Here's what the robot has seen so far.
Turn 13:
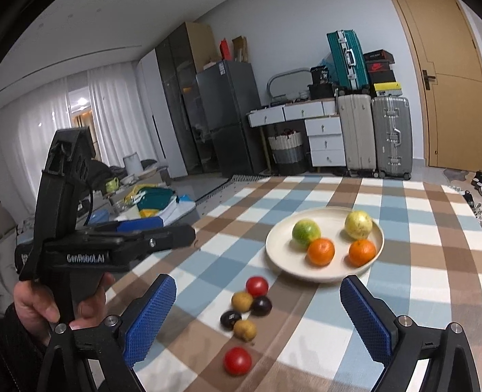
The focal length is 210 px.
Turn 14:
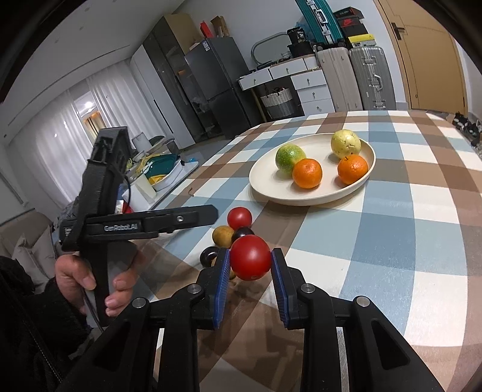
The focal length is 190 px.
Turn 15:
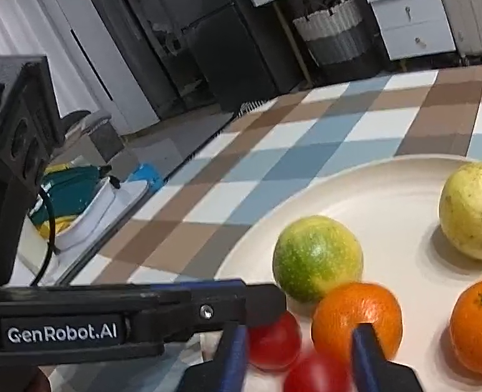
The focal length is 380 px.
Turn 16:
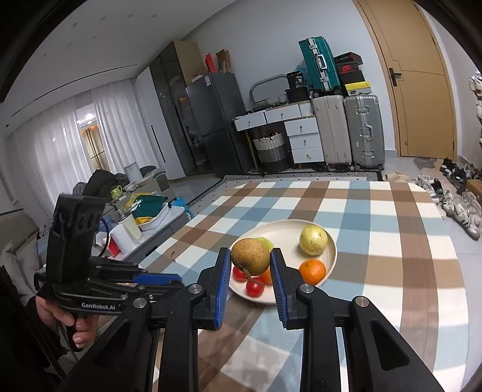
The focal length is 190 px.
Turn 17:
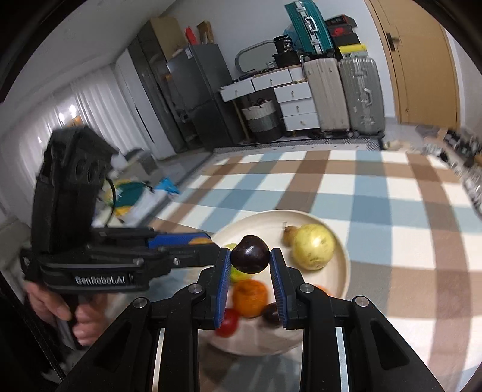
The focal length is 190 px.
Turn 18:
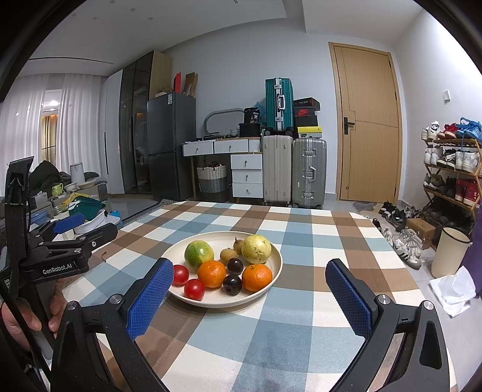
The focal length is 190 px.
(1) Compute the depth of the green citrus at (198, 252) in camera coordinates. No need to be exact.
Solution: 0.26 meters
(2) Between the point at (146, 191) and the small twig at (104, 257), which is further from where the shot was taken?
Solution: the point at (146, 191)
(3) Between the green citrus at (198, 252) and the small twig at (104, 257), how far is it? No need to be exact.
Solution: 0.25 meters
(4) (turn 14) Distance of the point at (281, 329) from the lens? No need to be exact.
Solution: 0.13 meters
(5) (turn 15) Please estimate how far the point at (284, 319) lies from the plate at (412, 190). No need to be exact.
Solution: 0.13 meters
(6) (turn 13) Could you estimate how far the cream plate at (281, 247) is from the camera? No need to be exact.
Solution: 0.35 meters
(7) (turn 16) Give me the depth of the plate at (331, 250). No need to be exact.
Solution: 0.28 meters
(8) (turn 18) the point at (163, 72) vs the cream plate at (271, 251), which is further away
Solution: the point at (163, 72)
